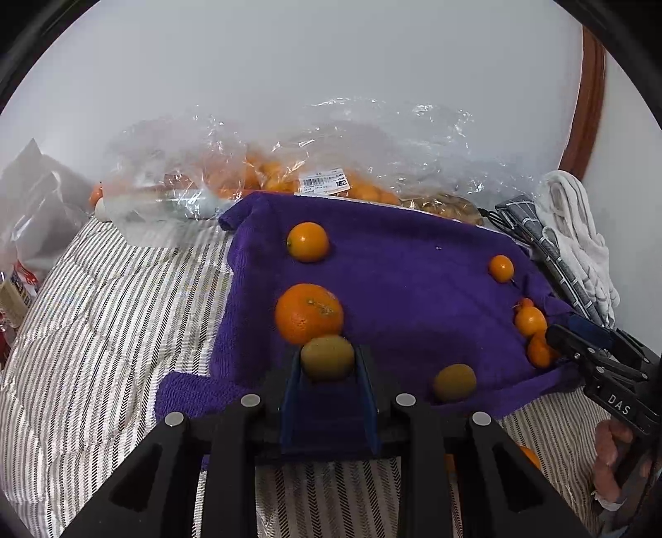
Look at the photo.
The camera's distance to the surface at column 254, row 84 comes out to 259 millimetres.
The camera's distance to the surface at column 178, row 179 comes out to 217 millimetres.
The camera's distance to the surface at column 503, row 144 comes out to 361 millimetres.
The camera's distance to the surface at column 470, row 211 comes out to 346 millimetres.
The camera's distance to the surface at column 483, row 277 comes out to 252 millimetres.
